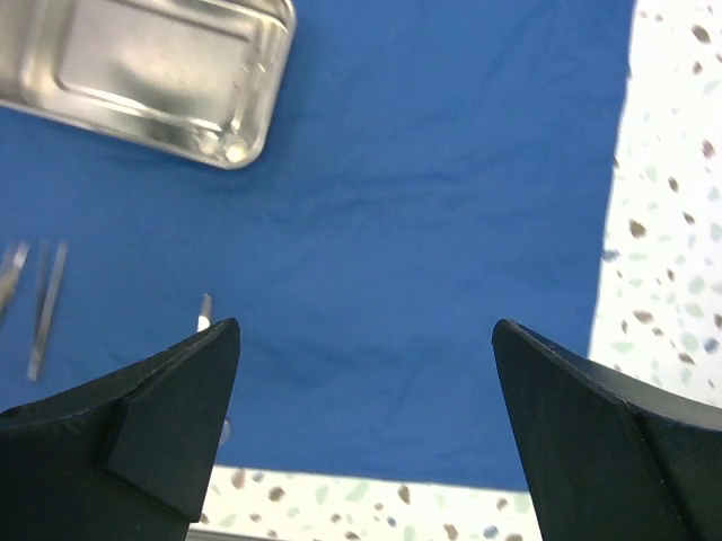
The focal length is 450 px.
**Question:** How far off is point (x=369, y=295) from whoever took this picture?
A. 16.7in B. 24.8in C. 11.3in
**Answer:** A

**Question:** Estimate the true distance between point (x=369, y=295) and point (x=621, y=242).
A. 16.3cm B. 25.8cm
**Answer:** B

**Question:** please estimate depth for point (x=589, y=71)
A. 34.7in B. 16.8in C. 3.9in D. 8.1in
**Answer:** B

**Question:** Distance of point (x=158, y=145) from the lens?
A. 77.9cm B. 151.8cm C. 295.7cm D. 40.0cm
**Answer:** D

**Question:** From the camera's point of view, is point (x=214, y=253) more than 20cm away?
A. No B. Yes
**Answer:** B

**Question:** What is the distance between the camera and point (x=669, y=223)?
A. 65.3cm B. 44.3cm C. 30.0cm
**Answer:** B

